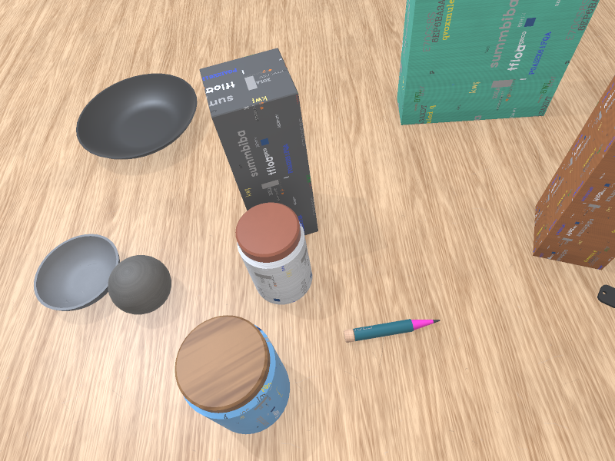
Prompt: I'd like the distance from the camera to the spot at pixel x=236, y=338.
A: 11.2 cm B: 19.6 cm C: 34.3 cm D: 60.1 cm
Response: C

Prompt: Is the camera closer to the bowl @ x=137, y=116 than to the ball @ x=139, y=284?
A: No B: Yes
Response: A

Prompt: does the spot at pixel x=408, y=24 sit closer to the lens than the box @ x=262, y=131 does
A: Yes B: No
Response: B

Prompt: Need to know if the spot at pixel x=509, y=65 is further from the camera than the jar @ x=274, y=252.
A: No B: Yes
Response: B

Prompt: the spot at pixel x=288, y=300 or the spot at pixel x=340, y=460 nearer to camera
A: the spot at pixel x=340, y=460 B: the spot at pixel x=288, y=300
Response: A

Prompt: Quick one: depth of the spot at pixel x=261, y=275?
A: 41.5 cm B: 89.6 cm C: 193.4 cm
Response: A

